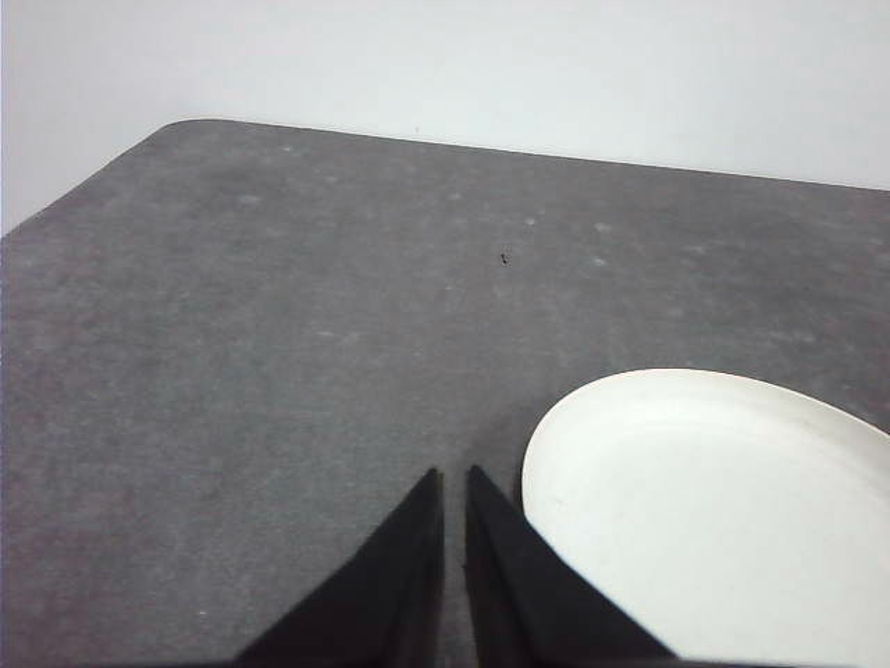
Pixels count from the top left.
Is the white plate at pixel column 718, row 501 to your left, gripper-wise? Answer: no
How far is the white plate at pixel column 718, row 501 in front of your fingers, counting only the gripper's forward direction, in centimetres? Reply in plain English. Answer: Roughly 14.2 cm ahead of the tips.
